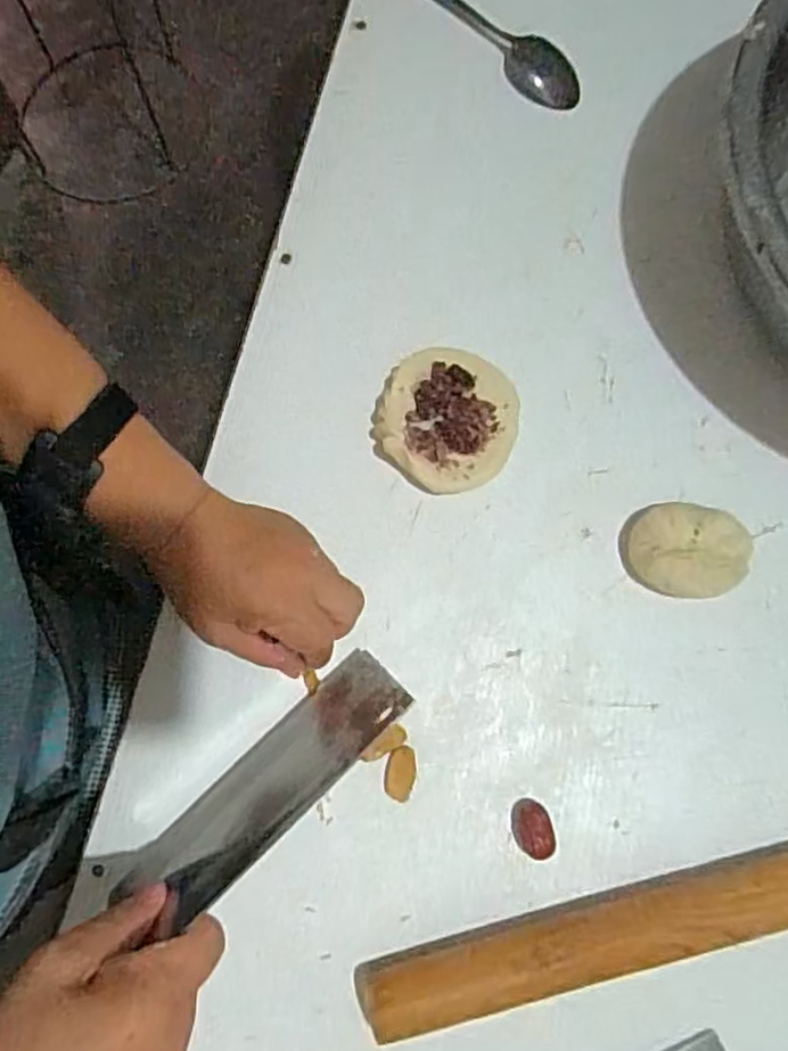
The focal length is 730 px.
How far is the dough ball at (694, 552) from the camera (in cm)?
42.8
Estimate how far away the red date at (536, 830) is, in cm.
40.0
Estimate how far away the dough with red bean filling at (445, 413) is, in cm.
45.1
